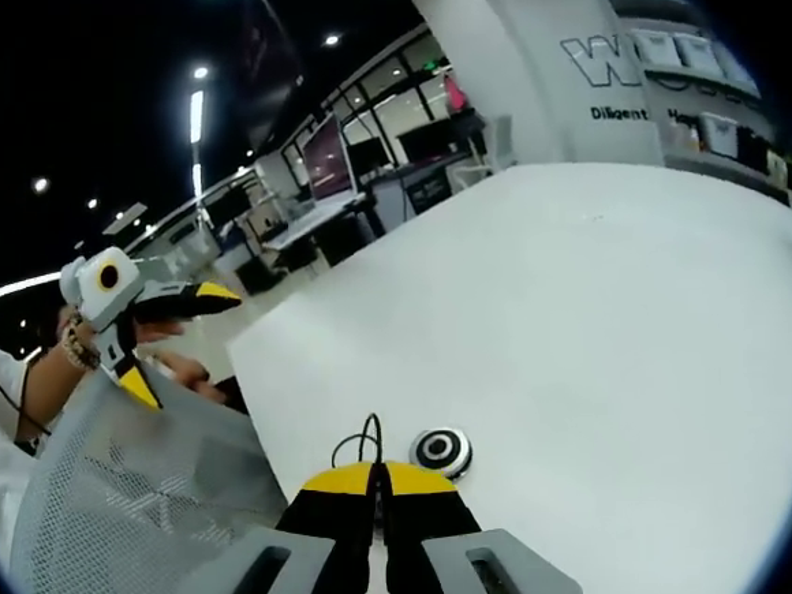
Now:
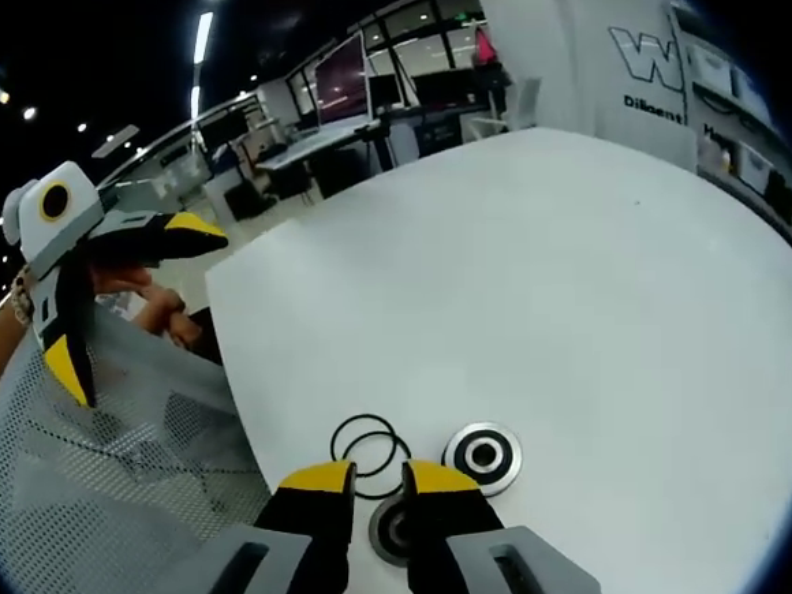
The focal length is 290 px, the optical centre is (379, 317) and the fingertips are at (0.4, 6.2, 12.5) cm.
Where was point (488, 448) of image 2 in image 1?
[441, 442]
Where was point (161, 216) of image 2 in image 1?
[191, 285]
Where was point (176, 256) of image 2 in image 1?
[206, 313]
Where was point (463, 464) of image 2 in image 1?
[422, 456]
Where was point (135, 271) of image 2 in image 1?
[172, 325]
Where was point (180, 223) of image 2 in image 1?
[207, 291]
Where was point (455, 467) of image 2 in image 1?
[419, 462]
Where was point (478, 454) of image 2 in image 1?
[433, 446]
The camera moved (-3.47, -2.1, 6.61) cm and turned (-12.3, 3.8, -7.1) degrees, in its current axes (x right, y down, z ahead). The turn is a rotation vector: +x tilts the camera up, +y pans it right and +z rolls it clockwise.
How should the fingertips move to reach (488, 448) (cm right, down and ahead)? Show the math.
In image 1: (441, 442)
Lens distortion: too large to triangulate
Estimated depth: about 13.5 cm
Right of the camera: about 5.8 cm
Down from the camera: about 7.0 cm
From the fingertips = (right, down, depth) - fingertips = (5.8, 7.0, 13.5) - (0.4, 6.2, 12.5) = (5.4, 0.8, 1.0) cm
Between the fingers? no
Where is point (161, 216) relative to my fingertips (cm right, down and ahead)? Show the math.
In image 1: (191, 285)
Lens distortion: too large to triangulate
Estimated depth: about 15.7 cm
Right of the camera: about -15.8 cm
Down from the camera: about -7.3 cm
From the fingertips = (right, down, depth) - fingertips = (-15.8, -7.3, 15.7) - (0.4, 6.2, 12.5) = (-16.2, -13.5, 3.2) cm
Between the fingers? no
